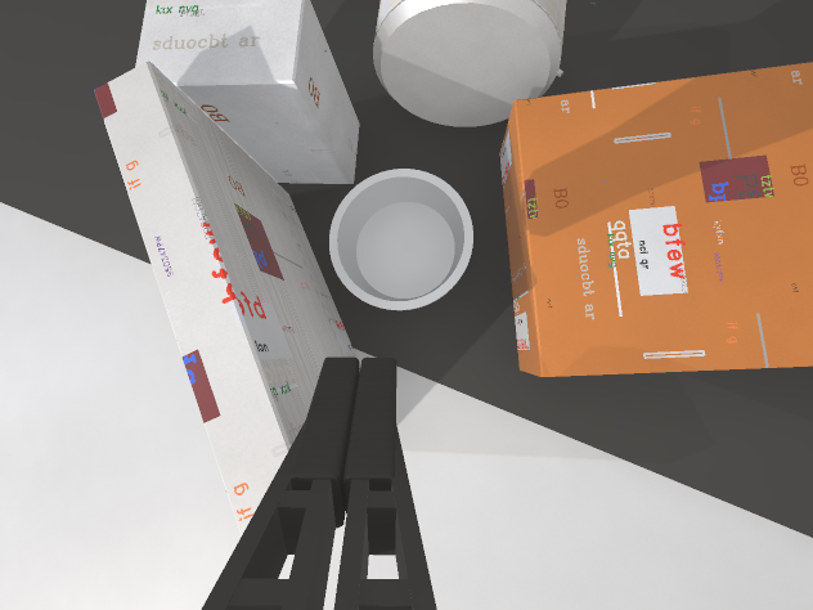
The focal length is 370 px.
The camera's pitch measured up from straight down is 9 degrees.
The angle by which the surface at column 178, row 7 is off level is 0 degrees.
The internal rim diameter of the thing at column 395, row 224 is 2.5 inches.
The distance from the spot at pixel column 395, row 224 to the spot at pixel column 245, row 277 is 4.2 inches.
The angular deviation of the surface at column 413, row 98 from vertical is 0 degrees.
